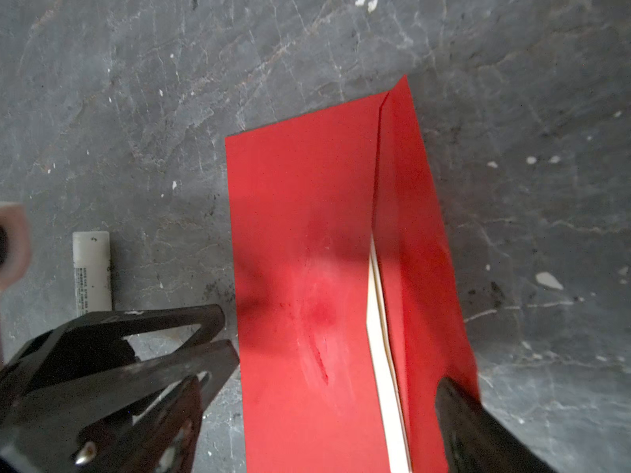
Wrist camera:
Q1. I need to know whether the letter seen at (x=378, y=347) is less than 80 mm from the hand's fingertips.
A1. yes

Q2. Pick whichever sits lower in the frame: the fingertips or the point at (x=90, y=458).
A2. the point at (x=90, y=458)

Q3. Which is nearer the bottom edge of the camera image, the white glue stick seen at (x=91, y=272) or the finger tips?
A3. the finger tips

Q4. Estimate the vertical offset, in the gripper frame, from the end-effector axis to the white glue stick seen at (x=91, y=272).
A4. down 43 mm

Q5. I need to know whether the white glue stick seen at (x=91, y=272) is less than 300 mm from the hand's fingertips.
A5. yes

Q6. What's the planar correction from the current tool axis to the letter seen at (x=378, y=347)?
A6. right 32 mm, down 23 mm

